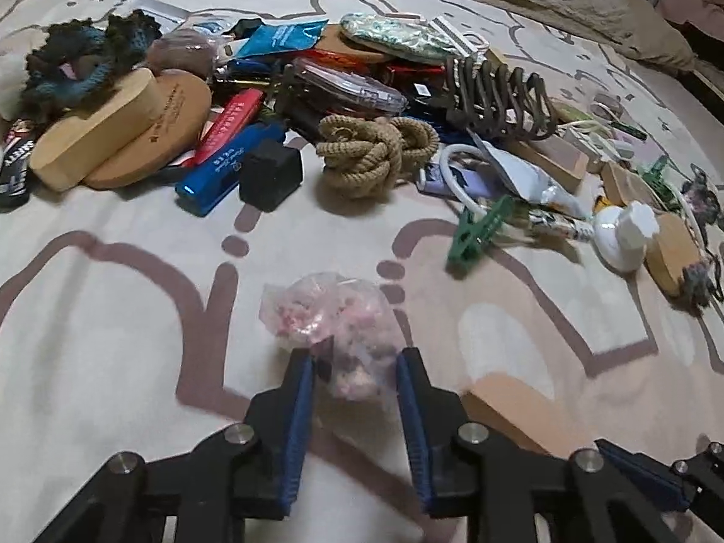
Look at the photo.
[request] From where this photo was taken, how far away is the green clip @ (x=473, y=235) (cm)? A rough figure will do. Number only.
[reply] 19
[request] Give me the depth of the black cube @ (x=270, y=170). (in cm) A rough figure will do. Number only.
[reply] 19
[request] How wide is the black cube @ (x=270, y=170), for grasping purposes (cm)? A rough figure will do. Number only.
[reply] 3
